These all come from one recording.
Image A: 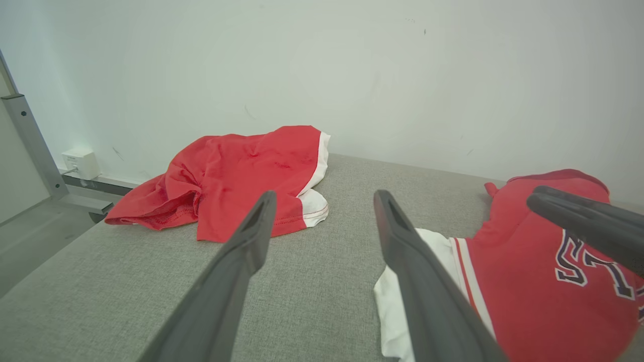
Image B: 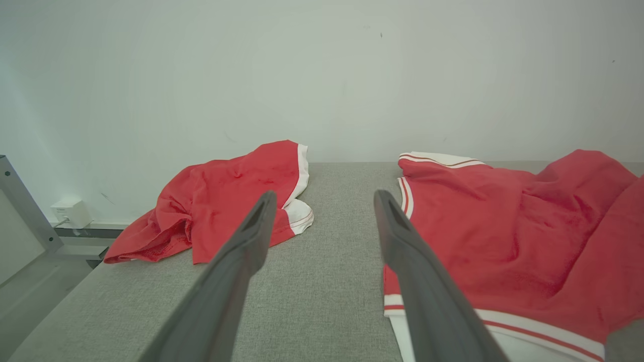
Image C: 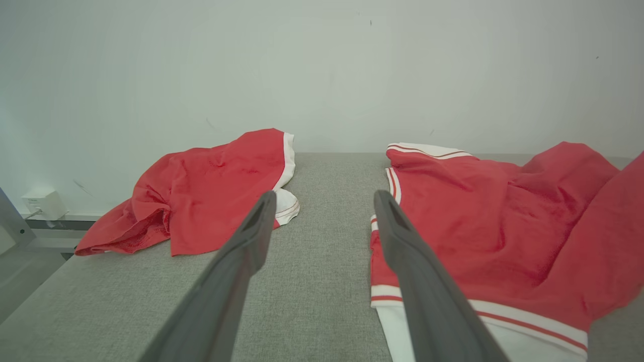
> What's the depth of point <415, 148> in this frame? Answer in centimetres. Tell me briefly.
Approximately 39.4 cm.
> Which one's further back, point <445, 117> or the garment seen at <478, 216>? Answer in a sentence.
Point <445, 117> is the farther one.
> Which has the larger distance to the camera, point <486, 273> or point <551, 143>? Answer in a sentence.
That's point <551, 143>.
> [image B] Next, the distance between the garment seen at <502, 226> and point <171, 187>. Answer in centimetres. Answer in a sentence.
The distance is about 44.9 cm.
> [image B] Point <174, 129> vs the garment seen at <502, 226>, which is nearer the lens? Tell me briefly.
The garment seen at <502, 226>, it seems.
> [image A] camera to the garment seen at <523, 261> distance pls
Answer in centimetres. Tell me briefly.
Around 23.9 cm.
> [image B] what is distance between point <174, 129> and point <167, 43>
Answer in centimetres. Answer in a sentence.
I'd say 20.5 cm.
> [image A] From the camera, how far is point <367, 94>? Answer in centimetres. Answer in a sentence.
That's 56.9 cm.
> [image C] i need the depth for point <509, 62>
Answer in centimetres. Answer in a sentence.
Point <509, 62> sits about 55.2 cm away.
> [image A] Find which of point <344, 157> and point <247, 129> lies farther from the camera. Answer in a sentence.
Point <247, 129> is the more distant one.
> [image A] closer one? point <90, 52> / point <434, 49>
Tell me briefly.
Closer: point <434, 49>
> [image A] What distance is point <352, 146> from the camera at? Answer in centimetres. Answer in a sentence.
I'd estimate 63.0 cm.
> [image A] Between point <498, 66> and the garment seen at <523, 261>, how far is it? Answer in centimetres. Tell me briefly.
Estimated: 46.4 cm.
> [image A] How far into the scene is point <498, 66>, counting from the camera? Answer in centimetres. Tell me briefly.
Roughly 50.5 cm.
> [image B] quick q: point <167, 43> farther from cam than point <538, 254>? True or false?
True.
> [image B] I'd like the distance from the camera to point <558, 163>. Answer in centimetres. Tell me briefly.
Approximately 30.1 cm.
